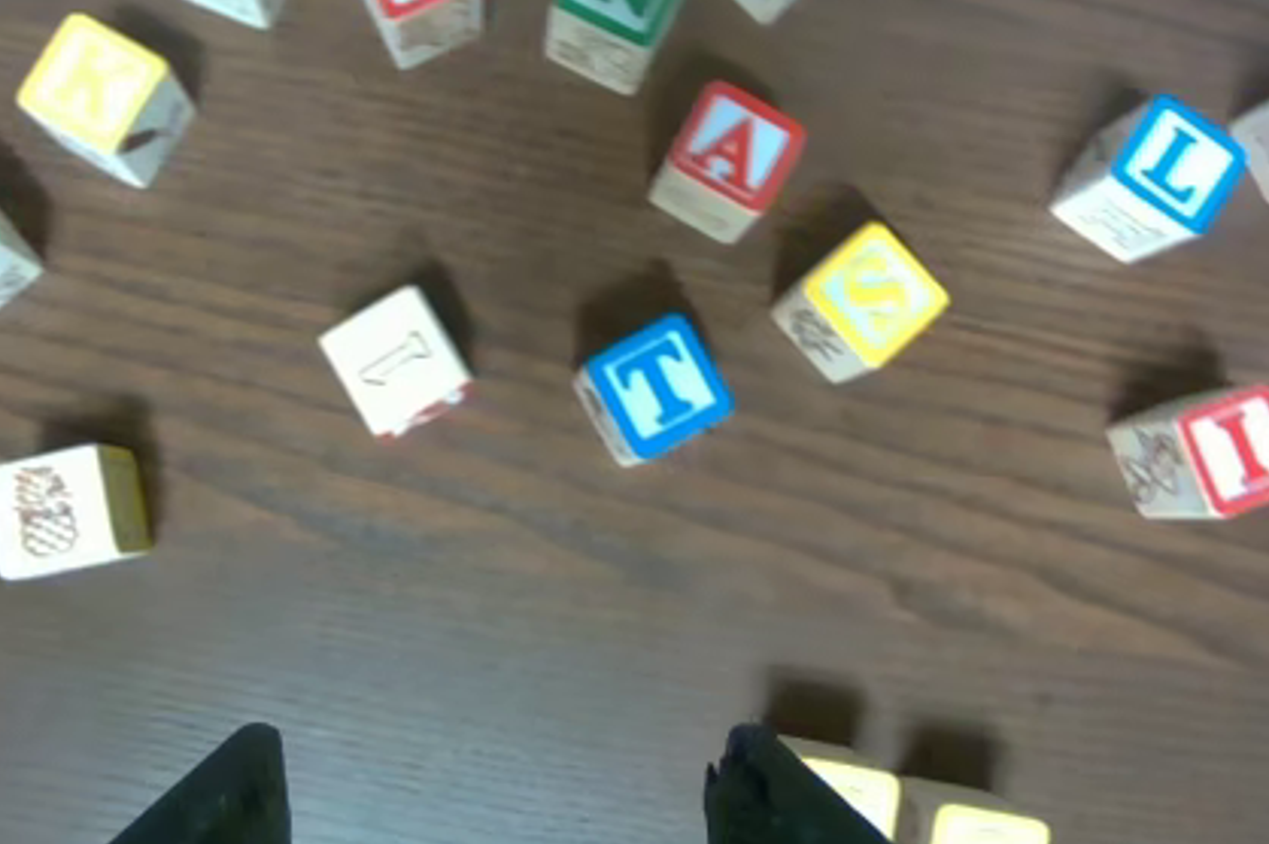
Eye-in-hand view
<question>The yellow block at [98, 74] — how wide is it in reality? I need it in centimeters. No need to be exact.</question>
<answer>3 centimetres</answer>
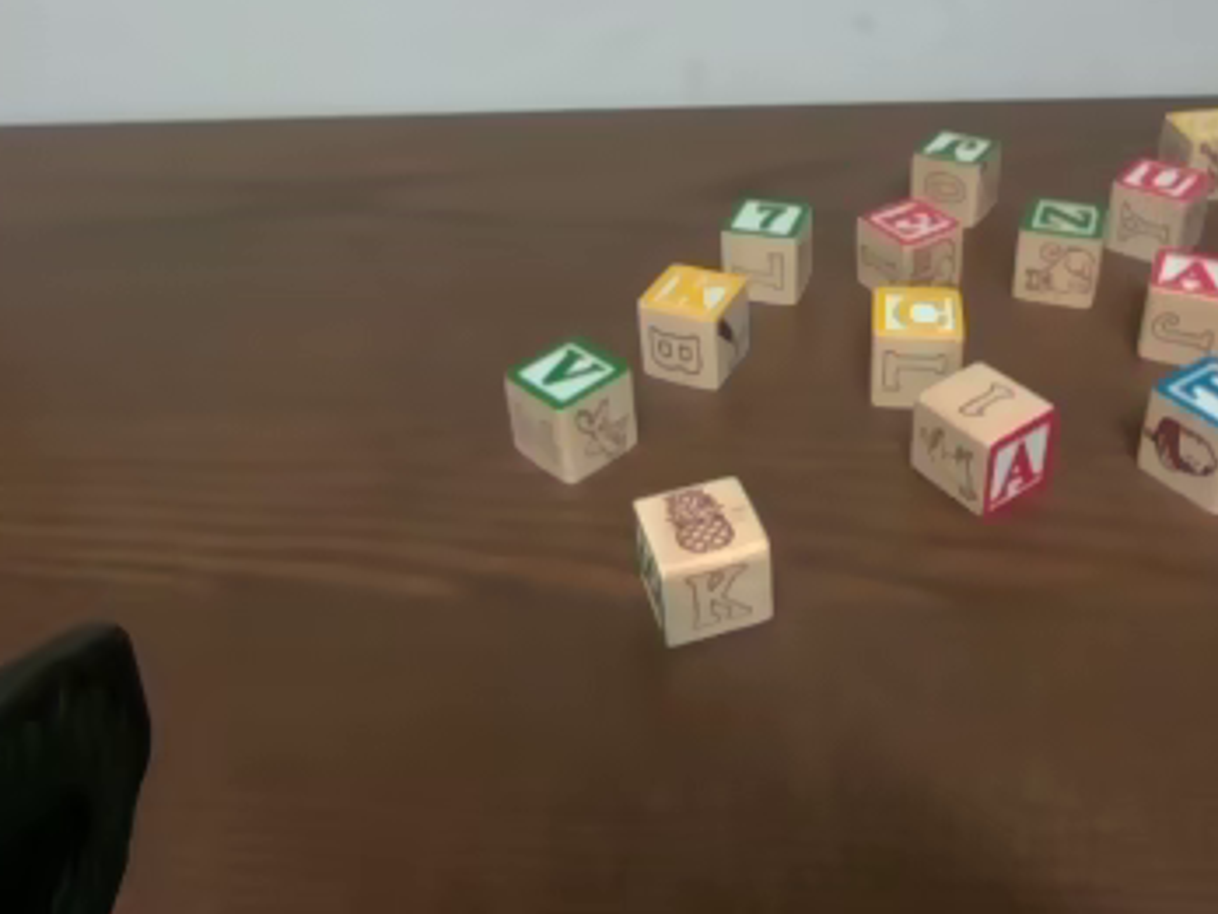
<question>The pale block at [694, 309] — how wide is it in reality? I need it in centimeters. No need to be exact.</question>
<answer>4 centimetres</answer>
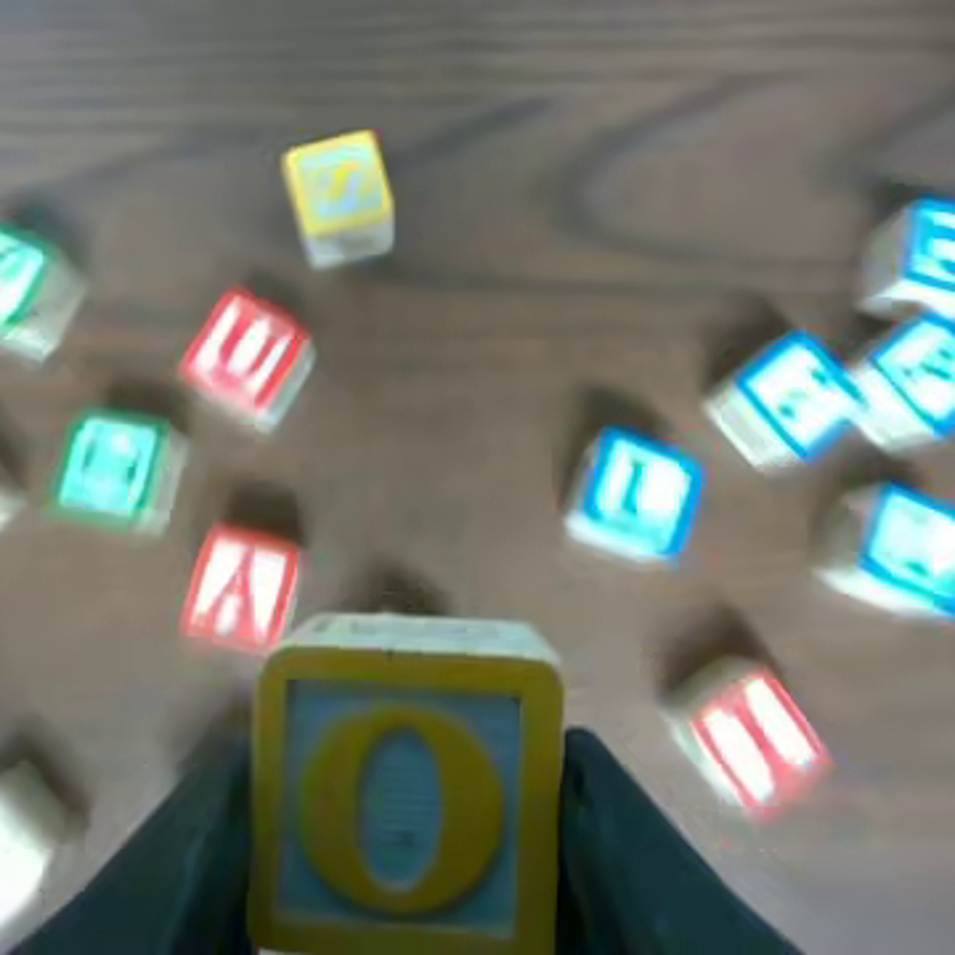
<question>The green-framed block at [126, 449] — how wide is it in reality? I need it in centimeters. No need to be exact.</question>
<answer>3 centimetres</answer>
